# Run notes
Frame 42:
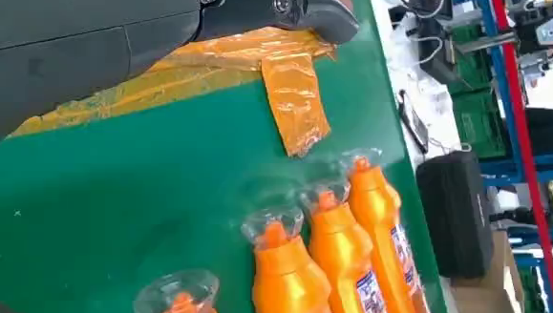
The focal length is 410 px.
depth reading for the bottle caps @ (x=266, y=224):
0.456 m.
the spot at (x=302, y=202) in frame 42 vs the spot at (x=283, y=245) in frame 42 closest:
The spot at (x=283, y=245) in frame 42.
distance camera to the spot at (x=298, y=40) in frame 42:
0.605 m.
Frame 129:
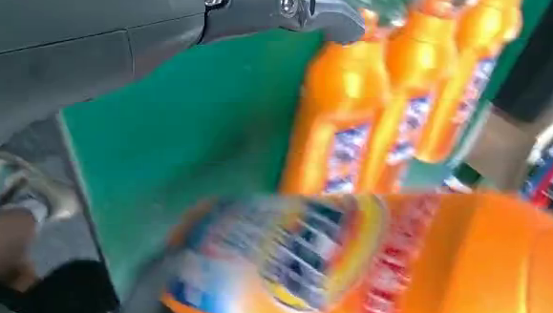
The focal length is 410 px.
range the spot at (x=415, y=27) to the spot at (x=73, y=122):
0.359 m.
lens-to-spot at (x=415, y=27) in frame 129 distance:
0.449 m.
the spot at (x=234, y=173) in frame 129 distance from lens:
0.459 m.
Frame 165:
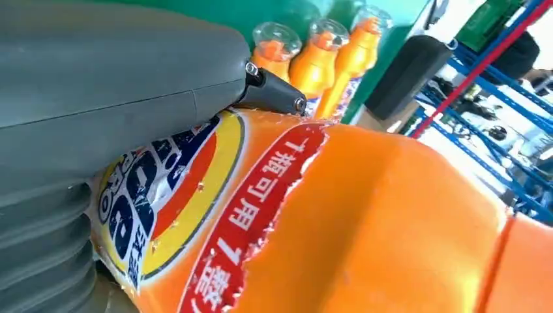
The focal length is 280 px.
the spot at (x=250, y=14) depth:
0.385 m.
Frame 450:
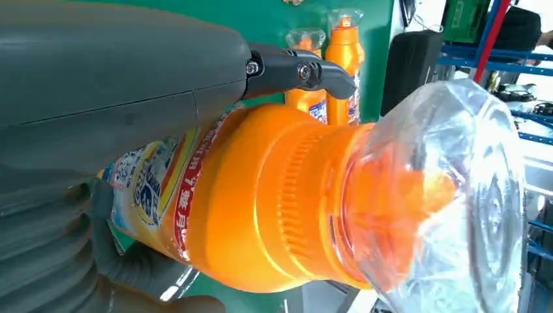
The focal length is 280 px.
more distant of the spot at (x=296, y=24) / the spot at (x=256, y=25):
The spot at (x=296, y=24).
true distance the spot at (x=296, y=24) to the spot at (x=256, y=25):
0.108 m.
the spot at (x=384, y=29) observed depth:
0.821 m.
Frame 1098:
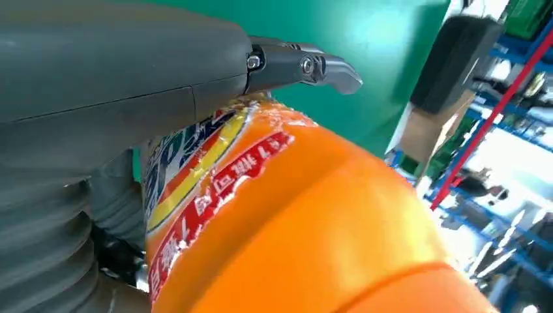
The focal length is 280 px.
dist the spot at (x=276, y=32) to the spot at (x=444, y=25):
0.621 m.
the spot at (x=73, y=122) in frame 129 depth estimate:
0.286 m.
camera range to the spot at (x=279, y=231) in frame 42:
0.442 m.
